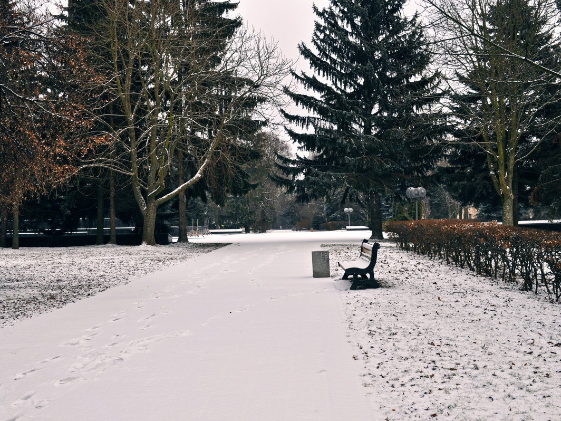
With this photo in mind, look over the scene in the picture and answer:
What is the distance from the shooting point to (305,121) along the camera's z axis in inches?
1153

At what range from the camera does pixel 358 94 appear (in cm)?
3013

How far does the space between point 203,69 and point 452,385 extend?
21582mm

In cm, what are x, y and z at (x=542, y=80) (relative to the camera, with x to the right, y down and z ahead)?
(477, -236, 858)

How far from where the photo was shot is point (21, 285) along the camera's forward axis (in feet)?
36.3

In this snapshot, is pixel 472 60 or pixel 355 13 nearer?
pixel 472 60

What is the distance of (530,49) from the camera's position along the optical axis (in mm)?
17761

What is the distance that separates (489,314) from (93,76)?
659 inches

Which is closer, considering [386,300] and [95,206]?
[386,300]

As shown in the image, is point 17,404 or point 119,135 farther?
point 119,135

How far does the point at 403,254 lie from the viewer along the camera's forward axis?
1791cm

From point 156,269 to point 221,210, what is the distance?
1776 inches

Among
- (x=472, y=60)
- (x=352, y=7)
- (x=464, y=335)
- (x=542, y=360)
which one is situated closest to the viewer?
(x=542, y=360)

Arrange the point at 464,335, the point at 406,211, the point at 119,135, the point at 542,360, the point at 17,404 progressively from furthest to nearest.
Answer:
1. the point at 406,211
2. the point at 119,135
3. the point at 464,335
4. the point at 542,360
5. the point at 17,404

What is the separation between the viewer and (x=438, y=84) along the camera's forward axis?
76.2ft

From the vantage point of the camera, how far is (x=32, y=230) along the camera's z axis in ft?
104

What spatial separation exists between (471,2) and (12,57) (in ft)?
62.8

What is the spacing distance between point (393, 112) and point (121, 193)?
695 inches

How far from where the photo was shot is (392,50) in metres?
28.6

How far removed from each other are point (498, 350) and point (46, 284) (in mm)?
10160

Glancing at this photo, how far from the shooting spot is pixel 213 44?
2353cm

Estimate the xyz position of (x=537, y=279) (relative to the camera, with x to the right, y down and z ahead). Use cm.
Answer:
(463, 125, 851)

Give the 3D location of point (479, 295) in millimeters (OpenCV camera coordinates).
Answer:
(3684, 1571, 8739)
